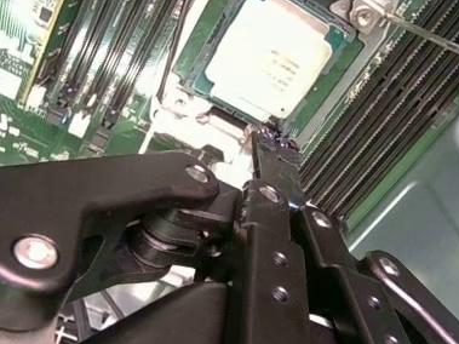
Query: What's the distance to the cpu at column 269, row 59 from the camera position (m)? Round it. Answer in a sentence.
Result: The camera is separated from the cpu at column 269, row 59 by 0.20 metres.
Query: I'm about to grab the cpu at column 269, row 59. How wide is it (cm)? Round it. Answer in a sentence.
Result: To fit around the cpu at column 269, row 59, the fingers should spread 4 centimetres.
